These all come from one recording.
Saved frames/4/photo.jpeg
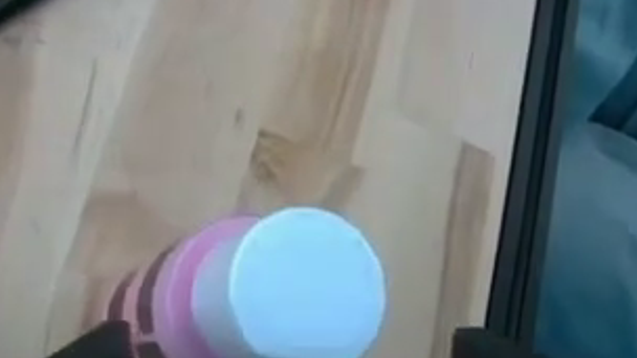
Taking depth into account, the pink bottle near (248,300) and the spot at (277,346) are 9 mm apart.
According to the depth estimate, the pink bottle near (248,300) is 113 mm from the camera.
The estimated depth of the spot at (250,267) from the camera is 114 mm.
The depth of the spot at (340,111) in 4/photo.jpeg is 234 mm.
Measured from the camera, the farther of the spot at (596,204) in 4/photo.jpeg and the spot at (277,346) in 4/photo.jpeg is the spot at (596,204) in 4/photo.jpeg.
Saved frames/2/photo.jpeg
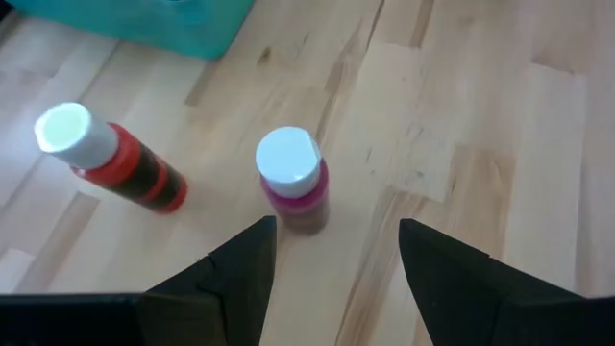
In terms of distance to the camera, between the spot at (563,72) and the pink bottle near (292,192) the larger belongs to the spot at (563,72).
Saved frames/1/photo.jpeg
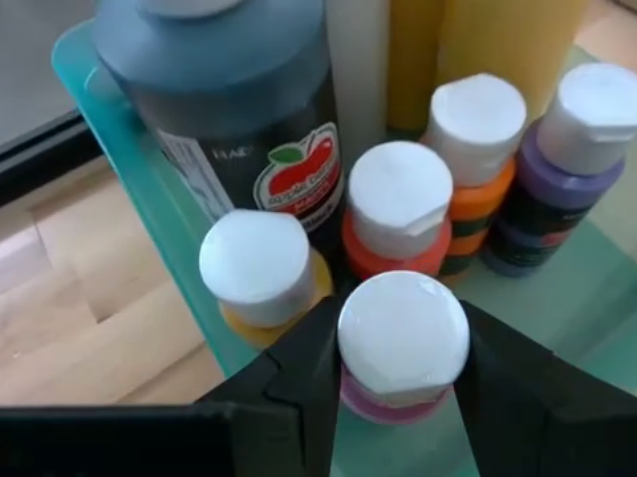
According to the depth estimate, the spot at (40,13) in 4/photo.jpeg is 194 mm from the camera.
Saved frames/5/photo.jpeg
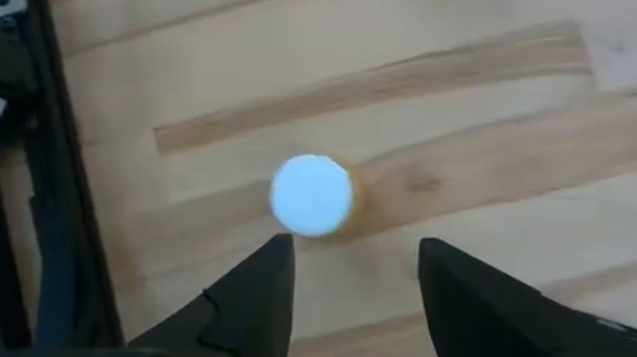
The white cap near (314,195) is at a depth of 153 mm.
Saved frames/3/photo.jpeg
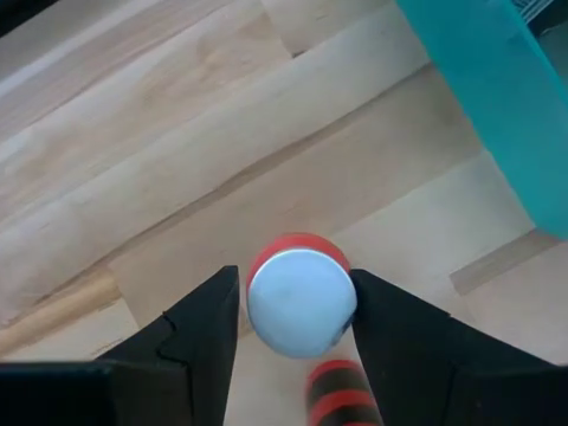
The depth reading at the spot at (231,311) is 89 mm.
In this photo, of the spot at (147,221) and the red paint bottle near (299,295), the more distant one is the spot at (147,221).
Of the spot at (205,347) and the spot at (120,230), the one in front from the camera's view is the spot at (205,347).
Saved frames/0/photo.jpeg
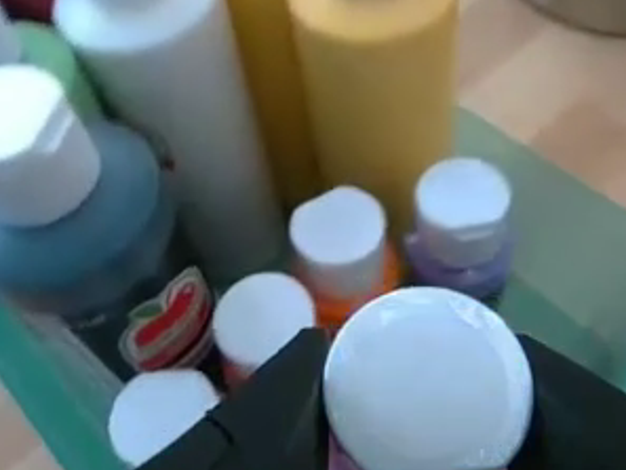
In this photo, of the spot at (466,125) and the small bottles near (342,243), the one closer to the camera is the small bottles near (342,243).
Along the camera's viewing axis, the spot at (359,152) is 224 mm out.
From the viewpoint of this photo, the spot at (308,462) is 81 mm away.
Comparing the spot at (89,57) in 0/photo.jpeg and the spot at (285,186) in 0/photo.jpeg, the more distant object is the spot at (285,186) in 0/photo.jpeg.
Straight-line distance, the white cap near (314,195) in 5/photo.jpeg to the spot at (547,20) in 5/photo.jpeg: 174 mm.
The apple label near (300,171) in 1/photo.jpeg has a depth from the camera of 112 mm.
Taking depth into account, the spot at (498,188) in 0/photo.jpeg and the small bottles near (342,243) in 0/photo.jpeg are 48 mm apart.
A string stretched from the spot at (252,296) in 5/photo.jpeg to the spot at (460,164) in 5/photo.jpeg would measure 192 mm.
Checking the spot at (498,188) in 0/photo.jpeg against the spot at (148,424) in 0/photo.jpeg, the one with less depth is the spot at (148,424) in 0/photo.jpeg.
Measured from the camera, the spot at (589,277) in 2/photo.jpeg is 195 mm away.
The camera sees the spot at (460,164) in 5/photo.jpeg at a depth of 244 mm.
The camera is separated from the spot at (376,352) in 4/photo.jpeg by 217 mm.
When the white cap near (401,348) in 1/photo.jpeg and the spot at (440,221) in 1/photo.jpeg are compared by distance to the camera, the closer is the white cap near (401,348) in 1/photo.jpeg.
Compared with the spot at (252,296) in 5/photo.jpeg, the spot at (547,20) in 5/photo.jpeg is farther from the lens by 167 mm.
